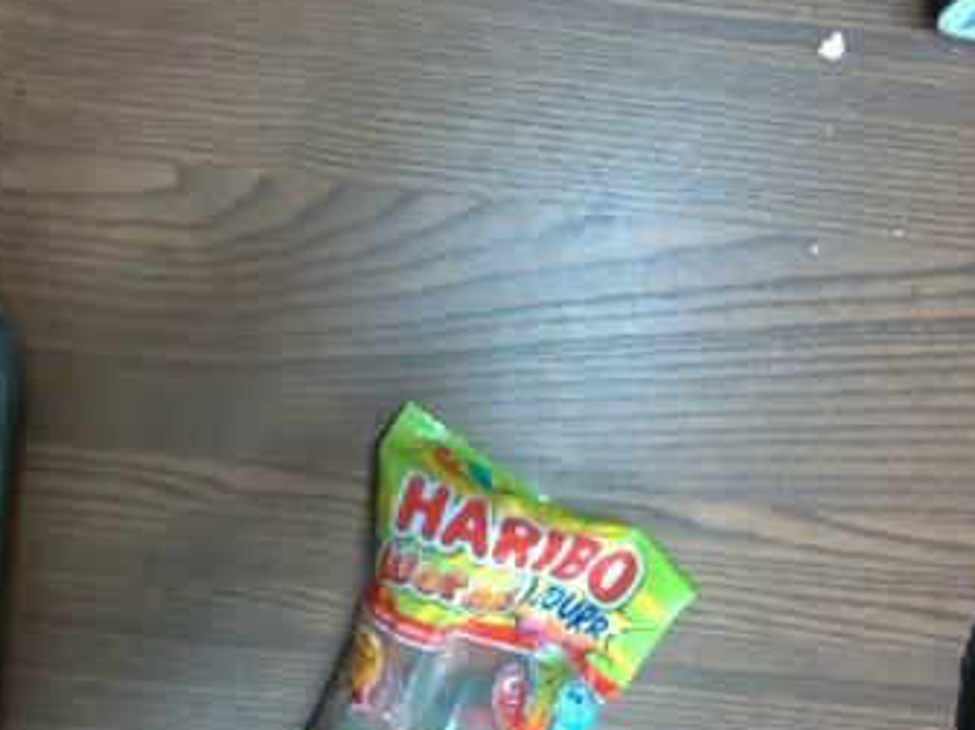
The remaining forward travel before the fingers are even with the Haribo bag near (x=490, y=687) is 204 mm.
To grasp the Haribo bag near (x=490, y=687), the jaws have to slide right.
